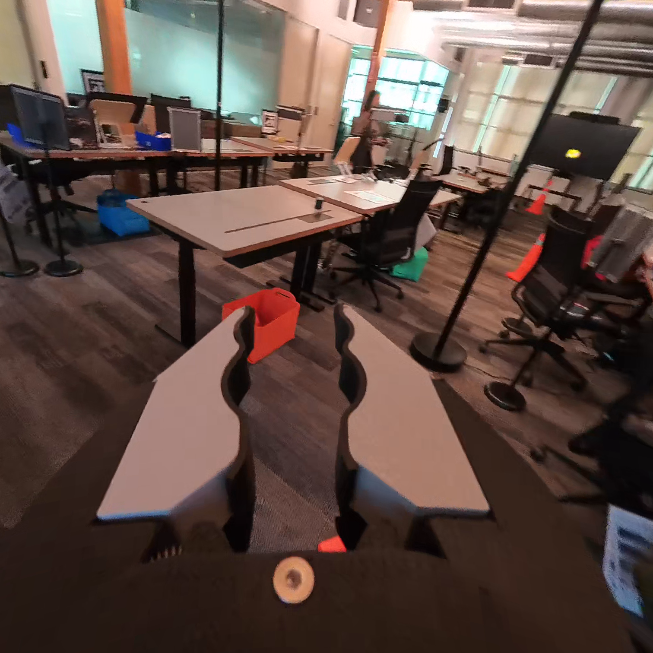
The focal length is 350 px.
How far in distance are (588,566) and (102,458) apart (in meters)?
0.089

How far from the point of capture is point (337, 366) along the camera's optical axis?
7.152 ft

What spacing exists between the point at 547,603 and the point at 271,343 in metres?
2.066

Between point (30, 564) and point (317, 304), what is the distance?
2685 millimetres

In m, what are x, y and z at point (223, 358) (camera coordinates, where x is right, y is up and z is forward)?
(-0.031, -0.010, 0.100)

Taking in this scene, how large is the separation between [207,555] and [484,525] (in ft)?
0.155

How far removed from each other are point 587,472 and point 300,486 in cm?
131.4

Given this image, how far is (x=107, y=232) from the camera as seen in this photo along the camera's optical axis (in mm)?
3157

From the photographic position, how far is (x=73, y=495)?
6.1cm

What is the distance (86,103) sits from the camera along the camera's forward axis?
2397 mm

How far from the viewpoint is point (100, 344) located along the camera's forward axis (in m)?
1.888

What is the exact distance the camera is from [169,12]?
14.833 ft

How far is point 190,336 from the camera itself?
197.7cm

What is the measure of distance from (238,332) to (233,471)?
54 mm

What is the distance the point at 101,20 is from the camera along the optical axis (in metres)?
2.928

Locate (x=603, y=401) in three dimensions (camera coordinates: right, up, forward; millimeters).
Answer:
(1819, -514, 2459)

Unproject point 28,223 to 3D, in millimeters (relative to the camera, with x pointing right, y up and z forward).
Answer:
(-2566, 873, 2811)

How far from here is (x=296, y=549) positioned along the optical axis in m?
1.229
